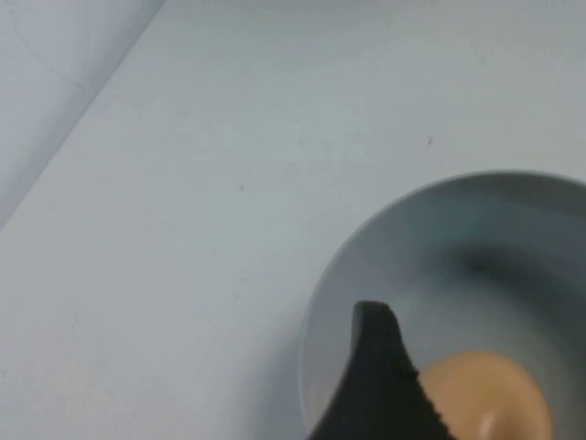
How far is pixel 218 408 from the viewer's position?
26.7cm

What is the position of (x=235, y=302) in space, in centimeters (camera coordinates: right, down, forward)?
(-3.1, 4.0, 28.9)

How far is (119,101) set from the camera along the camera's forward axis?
16.32 inches

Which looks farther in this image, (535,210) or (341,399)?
(535,210)

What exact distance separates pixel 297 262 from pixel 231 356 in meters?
0.057

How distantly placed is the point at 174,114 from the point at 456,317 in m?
0.242

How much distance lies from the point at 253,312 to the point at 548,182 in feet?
0.500

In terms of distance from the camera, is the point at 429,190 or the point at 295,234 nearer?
the point at 429,190

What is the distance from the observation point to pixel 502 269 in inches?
8.60

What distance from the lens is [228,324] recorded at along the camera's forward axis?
0.286 metres

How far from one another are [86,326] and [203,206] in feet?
0.322

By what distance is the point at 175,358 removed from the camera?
29.1 cm

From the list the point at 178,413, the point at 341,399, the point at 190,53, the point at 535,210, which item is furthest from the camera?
the point at 190,53

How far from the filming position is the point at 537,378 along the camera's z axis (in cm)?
20.6

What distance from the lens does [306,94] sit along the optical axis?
334mm

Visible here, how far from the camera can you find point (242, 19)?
1.294ft

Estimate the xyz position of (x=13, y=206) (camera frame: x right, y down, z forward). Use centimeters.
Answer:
(-20.5, -1.4, 40.9)

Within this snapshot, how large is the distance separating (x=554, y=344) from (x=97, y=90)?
0.358 metres

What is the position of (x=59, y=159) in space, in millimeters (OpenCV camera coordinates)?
(-174, -48, 415)

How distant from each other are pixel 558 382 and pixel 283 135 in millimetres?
195

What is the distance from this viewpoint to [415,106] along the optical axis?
0.964 feet

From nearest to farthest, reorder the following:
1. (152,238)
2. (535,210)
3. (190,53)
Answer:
(535,210)
(152,238)
(190,53)

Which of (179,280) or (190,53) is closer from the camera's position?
(179,280)
